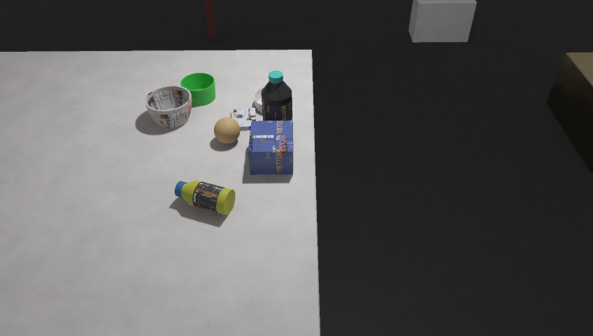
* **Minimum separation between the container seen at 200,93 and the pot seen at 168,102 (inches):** 0.3
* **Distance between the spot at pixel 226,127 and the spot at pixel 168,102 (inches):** 8.4
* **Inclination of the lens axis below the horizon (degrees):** 42
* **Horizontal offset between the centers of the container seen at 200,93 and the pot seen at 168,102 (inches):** 3.9
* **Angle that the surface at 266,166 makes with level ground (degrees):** 90
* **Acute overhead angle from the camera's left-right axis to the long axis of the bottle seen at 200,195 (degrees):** 20
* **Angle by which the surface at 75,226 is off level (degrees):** 0
